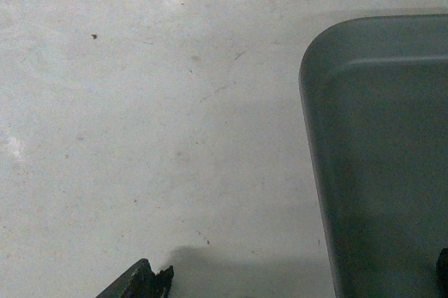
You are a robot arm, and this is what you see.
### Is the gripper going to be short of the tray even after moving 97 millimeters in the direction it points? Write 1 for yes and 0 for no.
0

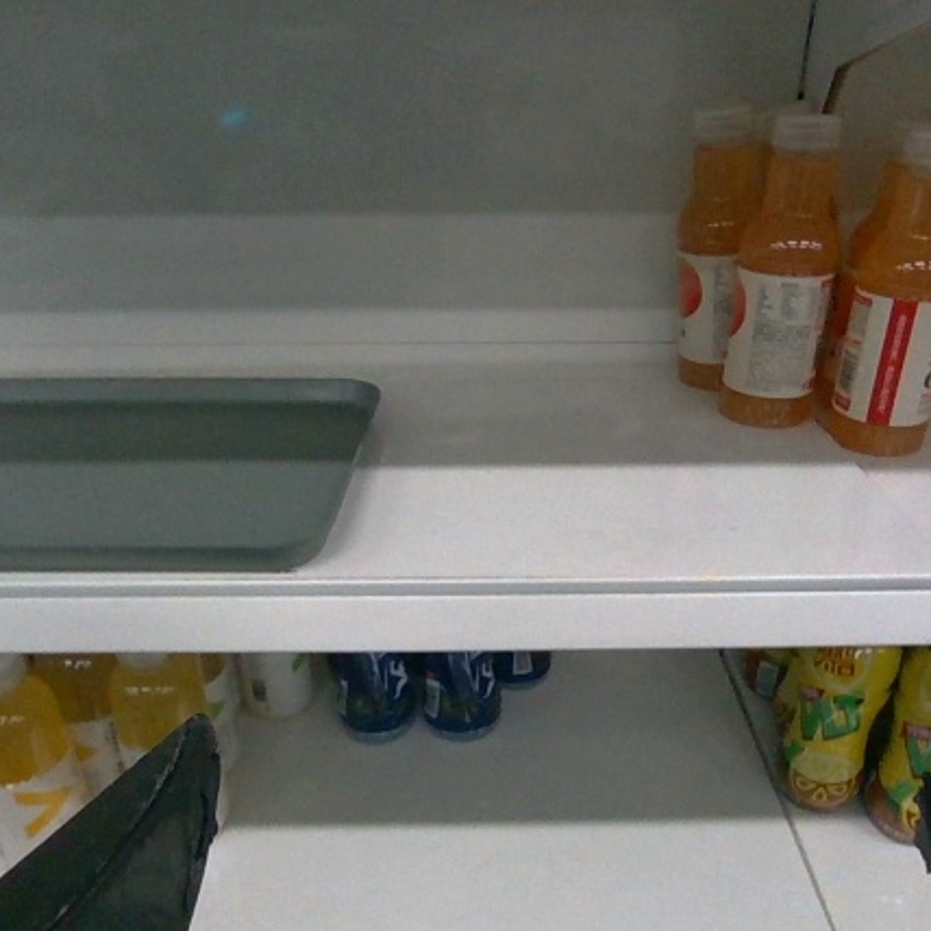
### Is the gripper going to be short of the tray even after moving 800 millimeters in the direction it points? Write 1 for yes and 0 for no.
0

